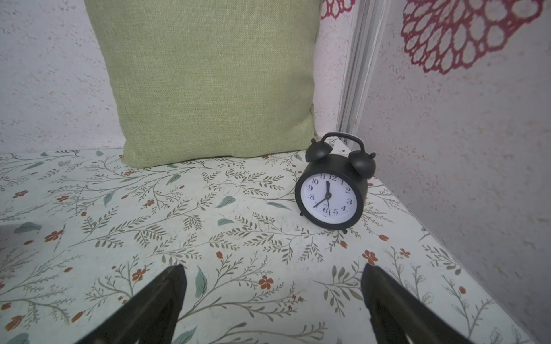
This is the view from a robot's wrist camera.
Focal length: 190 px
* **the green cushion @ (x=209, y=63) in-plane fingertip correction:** 102 mm to the left, 90 mm up
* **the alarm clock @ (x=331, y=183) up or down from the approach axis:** down
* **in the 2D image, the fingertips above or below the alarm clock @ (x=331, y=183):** below
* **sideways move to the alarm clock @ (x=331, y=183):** 72 mm to the right
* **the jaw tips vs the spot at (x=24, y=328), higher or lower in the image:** higher
